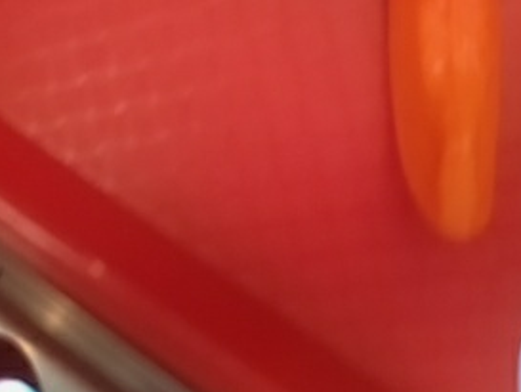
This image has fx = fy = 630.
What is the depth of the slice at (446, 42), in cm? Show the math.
True size ≈ 1.9 cm
Edges: (386, 42), (502, 42)
Size in the image = 502 − 386 = 116 px
Depth = focal length × true size ÷ size in the image = 630 × 1.9 ÷ 116 = 10.3 cm
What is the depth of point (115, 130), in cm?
13.4
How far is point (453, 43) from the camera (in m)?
0.10
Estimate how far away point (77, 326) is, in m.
0.13
